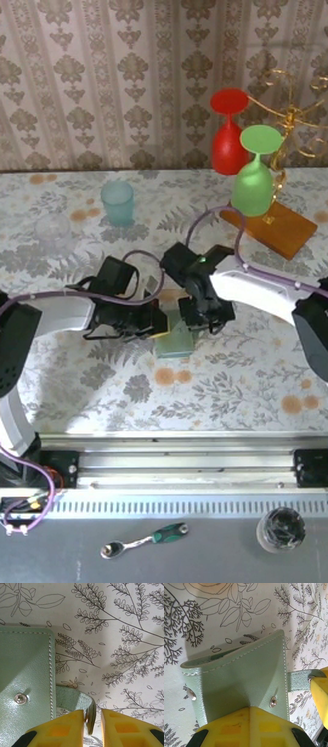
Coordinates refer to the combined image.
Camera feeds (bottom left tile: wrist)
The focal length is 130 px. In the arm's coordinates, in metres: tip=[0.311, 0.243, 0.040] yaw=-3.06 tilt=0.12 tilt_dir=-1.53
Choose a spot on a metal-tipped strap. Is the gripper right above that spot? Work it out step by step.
Metal-tipped strap: at (73, 697)
Spot straight below the gripper: (92, 695)
Gap right in the image: about -0.017 m
Gap up in the image: about -0.001 m
Image right, in the arm's axes = (cos(yaw), sin(yaw)) = (cos(-3.06), sin(-3.06)) = (-0.997, -0.082)
Image up, in the arm's axes = (-sin(yaw), cos(yaw)) = (0.082, -0.997)
Move = gap right * image right + gap up * image up = -0.017 * (-0.997, -0.082) + (-0.001) * (0.082, -0.997) = (0.017, 0.002) m
Target = tip + move = (0.311, 0.243) + (0.017, 0.002) = (0.328, 0.245) m
Length of the move = sqrt(0.017^2 + 0.002^2) = 0.017 m
Lined up (within 0.02 m)? 0.017 < 0.02, so yes
